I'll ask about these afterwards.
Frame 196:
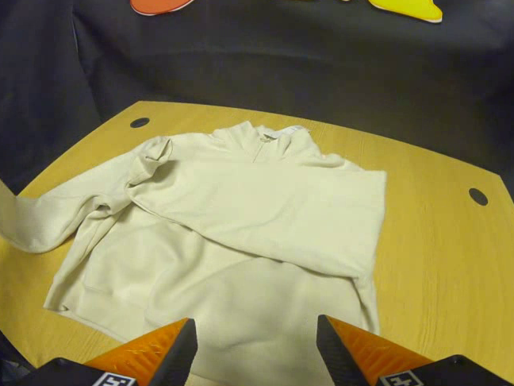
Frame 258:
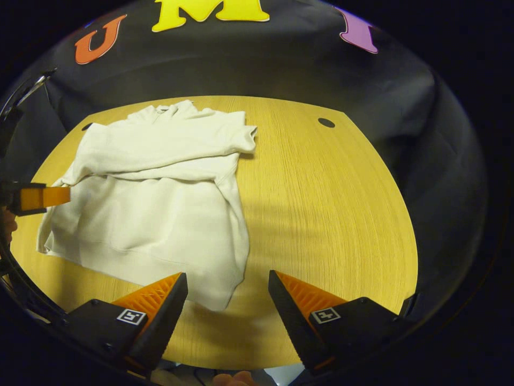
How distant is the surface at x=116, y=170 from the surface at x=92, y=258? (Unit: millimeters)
Around 182 millimeters.
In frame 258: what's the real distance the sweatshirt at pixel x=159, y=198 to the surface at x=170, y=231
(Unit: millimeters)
I get 61 millimeters.
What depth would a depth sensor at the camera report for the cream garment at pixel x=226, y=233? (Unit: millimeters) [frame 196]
Estimated at 329 millimeters.
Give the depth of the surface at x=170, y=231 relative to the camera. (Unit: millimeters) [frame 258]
It's about 205 millimeters away.
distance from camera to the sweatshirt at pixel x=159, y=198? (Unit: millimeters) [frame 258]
The sweatshirt at pixel x=159, y=198 sits about 224 millimeters away.
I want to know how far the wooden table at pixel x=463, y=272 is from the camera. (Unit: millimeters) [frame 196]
I'd estimate 286 millimeters.
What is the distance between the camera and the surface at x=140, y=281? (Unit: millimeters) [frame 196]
Close to 267 millimeters.
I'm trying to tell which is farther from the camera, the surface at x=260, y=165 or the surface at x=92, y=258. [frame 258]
That would be the surface at x=260, y=165.
